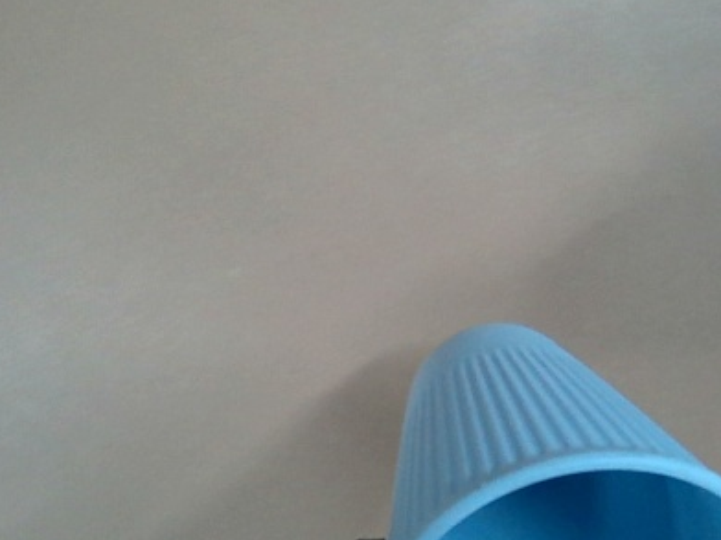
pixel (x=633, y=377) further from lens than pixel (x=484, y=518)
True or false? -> True.
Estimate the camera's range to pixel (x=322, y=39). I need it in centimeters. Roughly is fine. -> 29
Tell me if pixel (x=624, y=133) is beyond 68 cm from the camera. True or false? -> False.
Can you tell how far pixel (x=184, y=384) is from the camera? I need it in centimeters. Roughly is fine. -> 31
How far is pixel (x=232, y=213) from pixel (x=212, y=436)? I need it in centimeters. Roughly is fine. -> 10
